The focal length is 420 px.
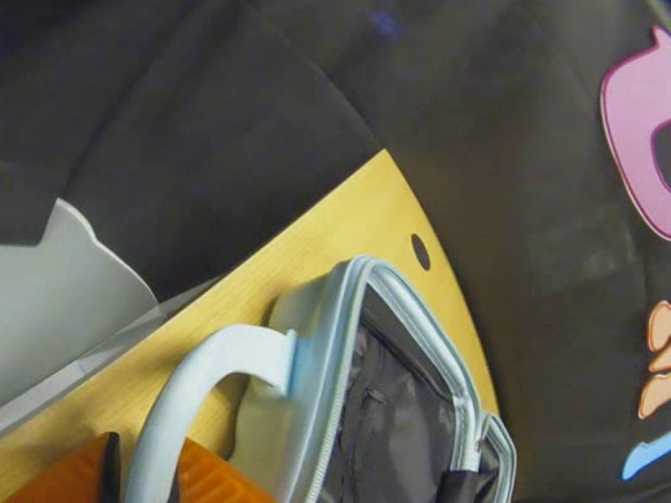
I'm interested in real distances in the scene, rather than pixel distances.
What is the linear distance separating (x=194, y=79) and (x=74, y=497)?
2.274 ft

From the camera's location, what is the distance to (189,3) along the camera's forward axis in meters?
0.469

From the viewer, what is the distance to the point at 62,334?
754mm

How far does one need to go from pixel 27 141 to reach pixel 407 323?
2.113 ft

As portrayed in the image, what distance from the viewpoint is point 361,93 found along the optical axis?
59.7 cm

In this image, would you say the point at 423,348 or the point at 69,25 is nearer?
the point at 423,348

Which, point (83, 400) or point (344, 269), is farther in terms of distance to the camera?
point (344, 269)

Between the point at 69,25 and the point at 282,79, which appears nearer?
the point at 69,25

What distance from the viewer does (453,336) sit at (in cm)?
57.2

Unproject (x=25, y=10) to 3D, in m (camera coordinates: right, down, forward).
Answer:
(-0.307, -0.337, 0.304)

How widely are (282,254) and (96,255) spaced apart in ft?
2.721

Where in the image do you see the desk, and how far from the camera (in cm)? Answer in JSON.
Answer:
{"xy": [304, 246], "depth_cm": 31.2}

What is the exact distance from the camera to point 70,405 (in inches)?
4.55

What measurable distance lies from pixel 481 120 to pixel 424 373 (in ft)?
1.442

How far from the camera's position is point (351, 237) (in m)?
0.397

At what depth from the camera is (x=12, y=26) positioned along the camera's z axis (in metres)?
0.311

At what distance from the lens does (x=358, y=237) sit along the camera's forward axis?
41.2 centimetres

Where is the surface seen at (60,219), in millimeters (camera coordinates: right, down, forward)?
(-657, -101, 838)
